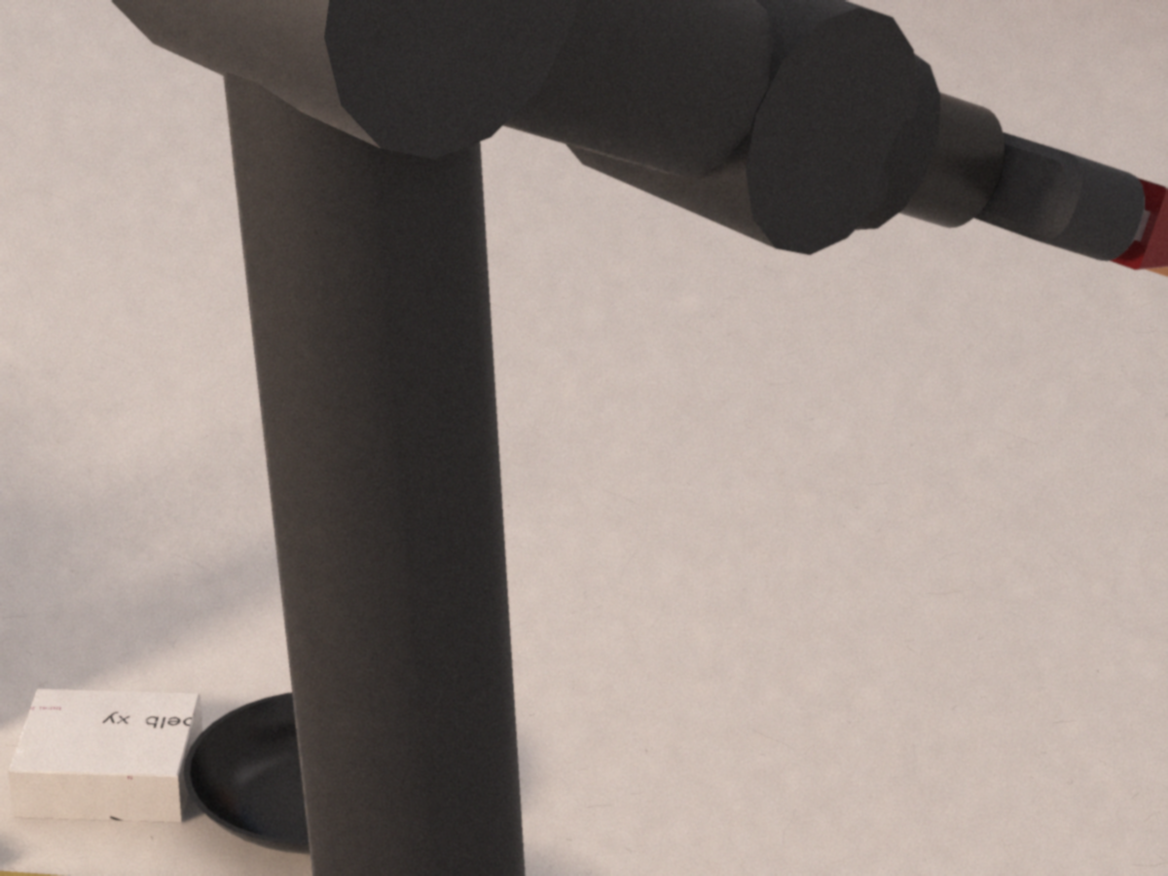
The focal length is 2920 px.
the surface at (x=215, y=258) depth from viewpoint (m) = 1.93
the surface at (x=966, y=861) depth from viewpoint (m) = 1.38
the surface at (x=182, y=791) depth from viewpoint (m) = 1.40
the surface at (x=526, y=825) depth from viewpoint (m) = 1.40
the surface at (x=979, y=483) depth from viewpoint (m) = 1.69
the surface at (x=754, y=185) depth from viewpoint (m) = 1.03
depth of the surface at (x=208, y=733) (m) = 1.42
